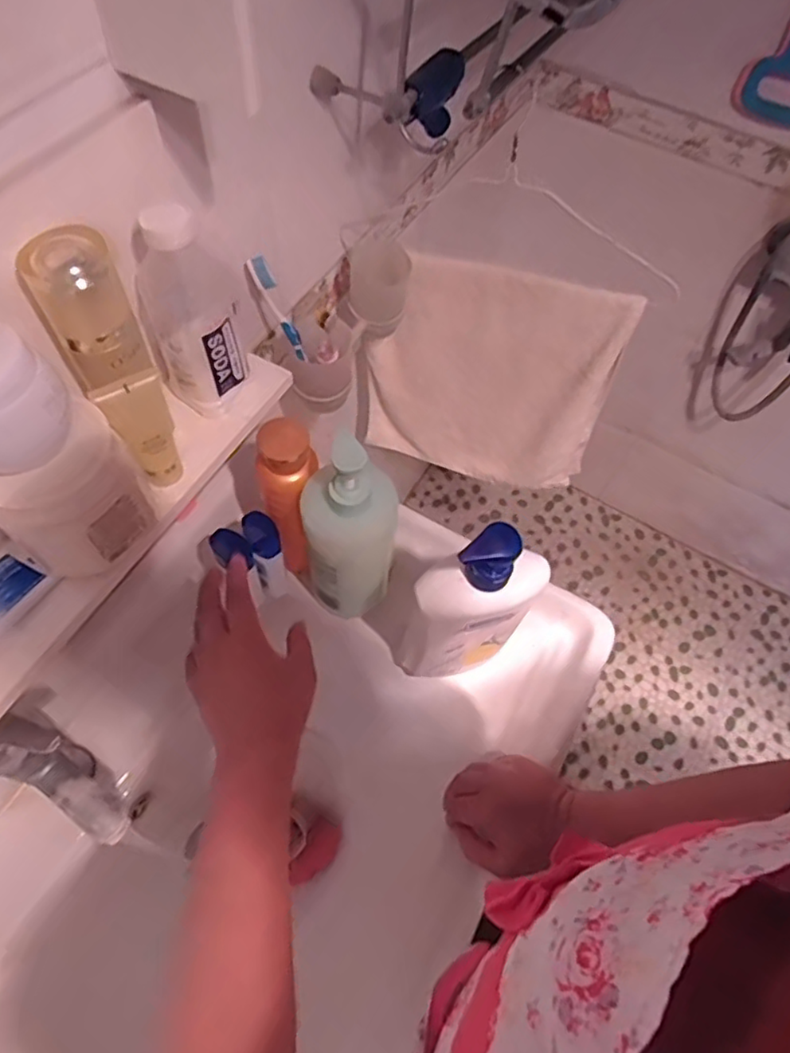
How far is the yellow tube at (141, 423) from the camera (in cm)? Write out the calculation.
Endpoints: (126, 382), (161, 487)
True size ≈ 7.9 cm
Size in pixels = sqrt((161 - 126)^2 + (487 - 382)^2) = 111 px
Focal length ≈ 640 px
Depth = focal length * true size / size in pixels = 640 * 7.9 / 111 = 45.5 cm
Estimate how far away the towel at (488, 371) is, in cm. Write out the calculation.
Endpoints: (365, 347), (605, 396)
True size ≈ 32.5 cm
Size in pixels = sqrt((605 - 365)^2 + (396 - 347)^2) = 245 px
Depth = focal length * true size / size in pixels = 640 * 32.5 / 245 = 84.9 cm
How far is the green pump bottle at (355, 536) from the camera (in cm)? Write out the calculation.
Endpoints: (349, 433), (349, 619)
True size ≈ 17.7 cm
Size in pixels = 619 - 433 = 186 px
Depth = focal length * true size / size in pixels = 640 * 17.7 / 186 = 60.9 cm
